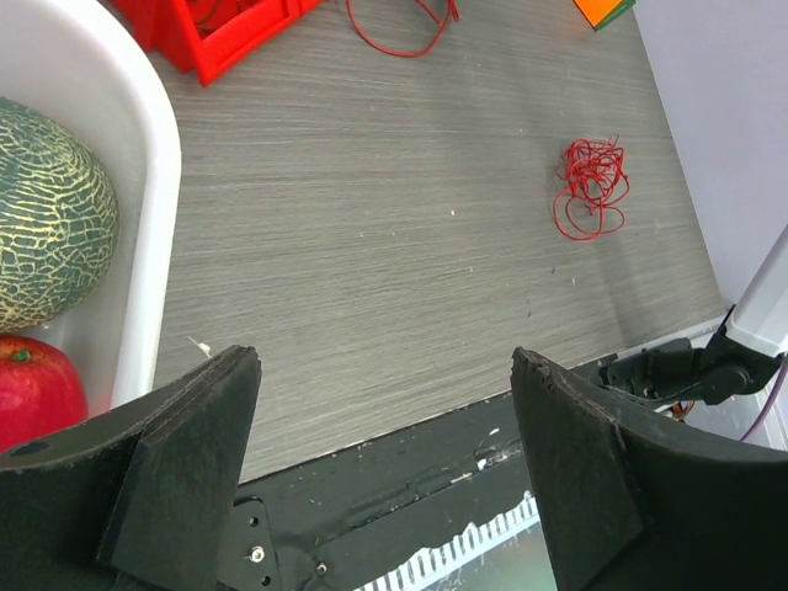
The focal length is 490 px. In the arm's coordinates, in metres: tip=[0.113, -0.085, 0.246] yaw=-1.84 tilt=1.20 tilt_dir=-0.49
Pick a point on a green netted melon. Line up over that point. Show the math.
Green netted melon: at (58, 202)
Going straight down, the gripper lands at: (221, 398)
Gap right in the image ≈ -0.104 m
Gap up in the image ≈ 0.079 m
Image right, in the arm's axes = (cos(yaw), sin(yaw)) = (cos(-1.84), sin(-1.84)) = (-0.266, -0.964)
Image up, in the arm's axes = (-sin(yaw), cos(yaw)) = (0.964, -0.266)
Move = gap right · image right + gap up · image up = -0.104 · (-0.266, -0.964) + 0.079 · (0.964, -0.266) = (0.104, 0.079) m
Target = tip + move = (0.113, -0.085) + (0.104, 0.079) = (0.217, -0.006) m
Distance to move = √(0.104² + 0.079²) = 0.131 m
Lined up to begin with (within 0.02 m)? 0.131 ≥ 0.02, so no
